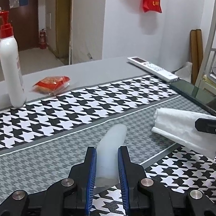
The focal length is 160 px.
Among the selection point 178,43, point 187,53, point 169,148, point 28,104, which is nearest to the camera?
point 169,148

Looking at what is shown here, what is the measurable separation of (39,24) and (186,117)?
3835 millimetres

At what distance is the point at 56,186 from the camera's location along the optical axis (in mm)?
70

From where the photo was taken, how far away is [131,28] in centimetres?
138.2

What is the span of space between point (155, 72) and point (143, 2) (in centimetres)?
118.4

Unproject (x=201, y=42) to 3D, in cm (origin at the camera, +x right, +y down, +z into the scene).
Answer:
(134.7, -94.9, 191.7)

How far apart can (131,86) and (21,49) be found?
3.68m

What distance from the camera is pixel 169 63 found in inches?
76.39

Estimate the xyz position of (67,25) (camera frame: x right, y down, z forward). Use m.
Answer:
(-0.683, -1.396, 2.415)

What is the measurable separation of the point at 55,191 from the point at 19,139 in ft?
0.70

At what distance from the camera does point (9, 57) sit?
0.25 m

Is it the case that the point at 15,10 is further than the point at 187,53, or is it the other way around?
the point at 15,10

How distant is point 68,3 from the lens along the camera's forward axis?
219.9 centimetres

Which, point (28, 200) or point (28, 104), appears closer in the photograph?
point (28, 200)

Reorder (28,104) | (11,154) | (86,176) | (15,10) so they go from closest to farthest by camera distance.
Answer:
(86,176)
(11,154)
(28,104)
(15,10)

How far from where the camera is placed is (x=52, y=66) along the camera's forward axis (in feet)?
7.96

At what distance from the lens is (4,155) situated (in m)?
0.21

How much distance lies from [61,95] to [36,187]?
22.3 cm

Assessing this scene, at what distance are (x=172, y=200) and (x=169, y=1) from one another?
75.71 inches

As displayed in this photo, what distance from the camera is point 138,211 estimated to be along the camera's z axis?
0.06 metres

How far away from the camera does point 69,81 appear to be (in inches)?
14.98

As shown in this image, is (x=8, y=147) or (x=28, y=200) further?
(x=8, y=147)

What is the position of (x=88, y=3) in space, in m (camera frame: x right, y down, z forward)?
(-0.193, -1.042, 1.361)
